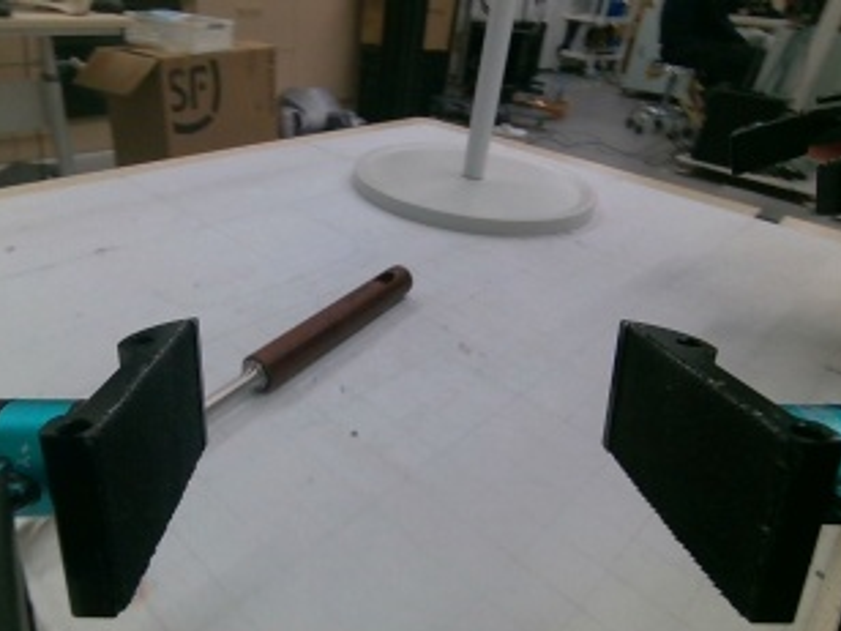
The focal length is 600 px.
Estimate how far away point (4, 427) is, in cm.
7.6
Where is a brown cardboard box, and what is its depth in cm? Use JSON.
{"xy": [189, 102], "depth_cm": 176.1}
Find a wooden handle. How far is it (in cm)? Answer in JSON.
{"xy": [326, 329], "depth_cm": 28.8}
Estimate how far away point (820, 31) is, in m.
2.57
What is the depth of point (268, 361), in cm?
25.9
